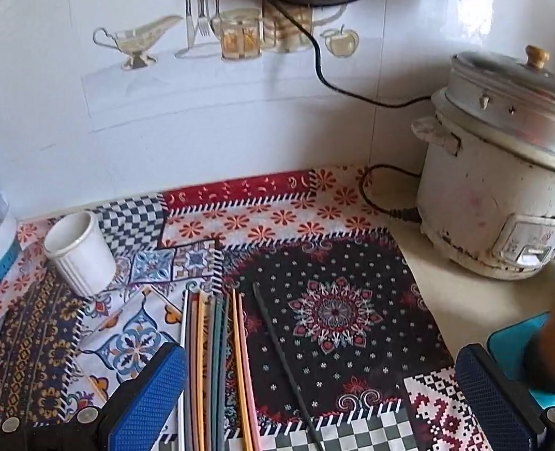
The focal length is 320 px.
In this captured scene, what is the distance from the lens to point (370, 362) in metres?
0.302

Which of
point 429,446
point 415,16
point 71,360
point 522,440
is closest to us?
point 522,440

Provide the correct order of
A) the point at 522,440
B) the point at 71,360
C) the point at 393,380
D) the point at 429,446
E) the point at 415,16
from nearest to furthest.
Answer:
the point at 522,440 → the point at 429,446 → the point at 393,380 → the point at 71,360 → the point at 415,16

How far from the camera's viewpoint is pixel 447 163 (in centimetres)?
34.4

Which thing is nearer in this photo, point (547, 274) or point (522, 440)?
point (522, 440)

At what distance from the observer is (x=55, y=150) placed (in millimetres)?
438

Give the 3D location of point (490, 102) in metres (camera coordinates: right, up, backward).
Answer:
(0.215, 0.137, -0.262)

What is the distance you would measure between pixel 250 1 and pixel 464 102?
296 millimetres

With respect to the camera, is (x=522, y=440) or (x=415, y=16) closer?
(x=522, y=440)

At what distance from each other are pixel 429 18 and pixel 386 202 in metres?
0.313

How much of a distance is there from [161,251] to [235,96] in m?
0.251

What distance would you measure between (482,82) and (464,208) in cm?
15.4

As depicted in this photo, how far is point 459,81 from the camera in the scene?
302 millimetres

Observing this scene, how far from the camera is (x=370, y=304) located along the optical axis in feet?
1.184

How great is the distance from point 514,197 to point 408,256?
17.8 centimetres

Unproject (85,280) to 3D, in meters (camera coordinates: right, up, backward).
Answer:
(-0.269, -0.067, -0.380)

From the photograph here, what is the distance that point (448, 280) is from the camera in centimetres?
37.9

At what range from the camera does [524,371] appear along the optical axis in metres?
0.235

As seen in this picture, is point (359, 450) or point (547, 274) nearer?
point (359, 450)

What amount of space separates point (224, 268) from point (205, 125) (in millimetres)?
212

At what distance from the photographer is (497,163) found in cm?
27.5

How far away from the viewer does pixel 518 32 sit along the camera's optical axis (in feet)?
1.157

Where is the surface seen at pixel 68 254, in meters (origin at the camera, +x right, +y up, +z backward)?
(-0.268, -0.028, -0.343)
